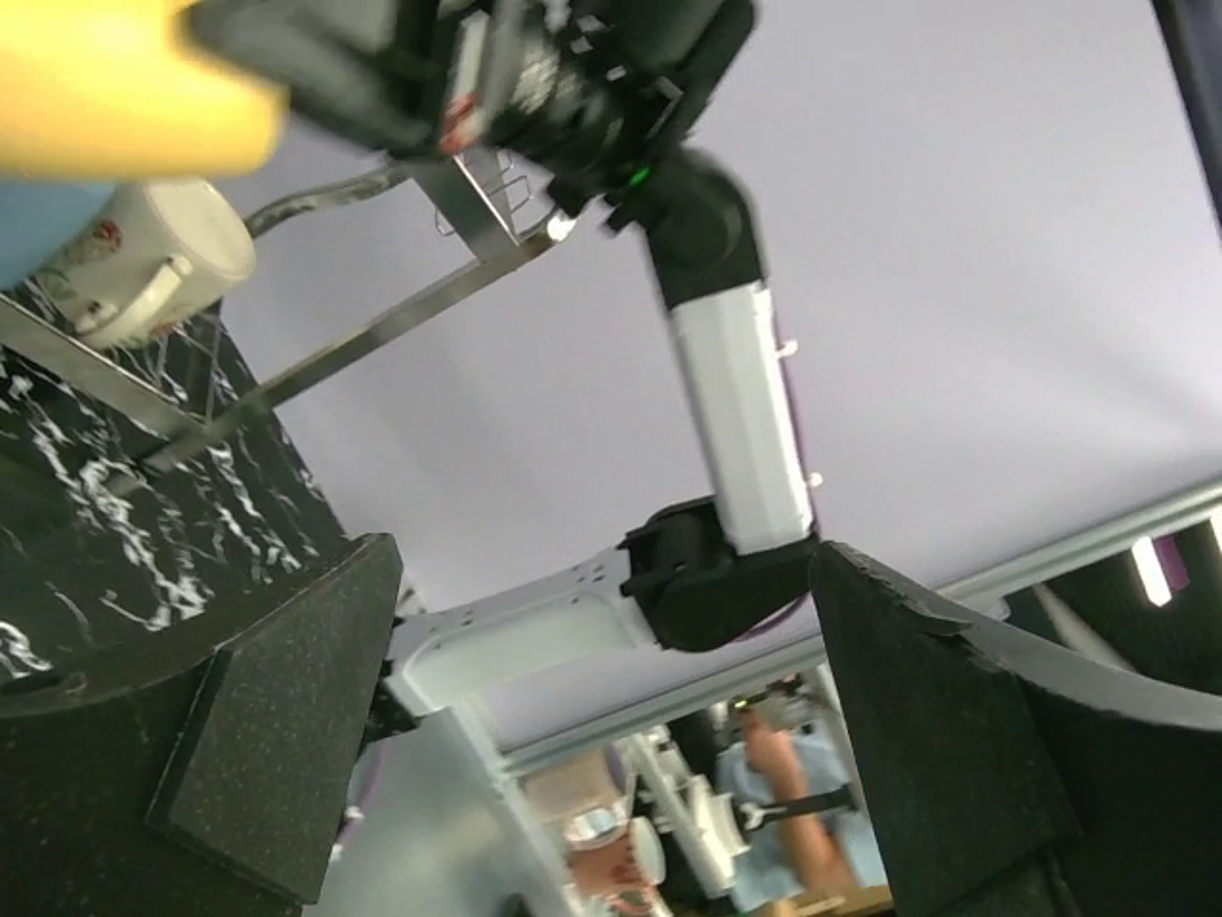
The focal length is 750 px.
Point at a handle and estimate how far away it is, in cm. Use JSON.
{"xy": [128, 325], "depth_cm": 50.7}
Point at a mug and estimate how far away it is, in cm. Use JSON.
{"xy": [167, 247], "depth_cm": 51.3}
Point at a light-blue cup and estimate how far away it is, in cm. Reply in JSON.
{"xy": [44, 214], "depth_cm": 45.9}
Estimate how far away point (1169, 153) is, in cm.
69.4
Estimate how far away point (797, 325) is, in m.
0.777
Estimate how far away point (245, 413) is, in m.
0.594
